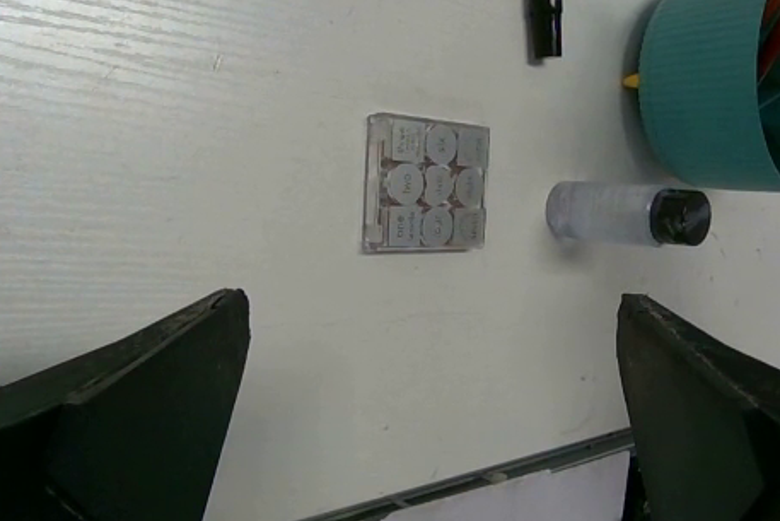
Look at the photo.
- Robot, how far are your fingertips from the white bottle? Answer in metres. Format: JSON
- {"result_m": 0.249}
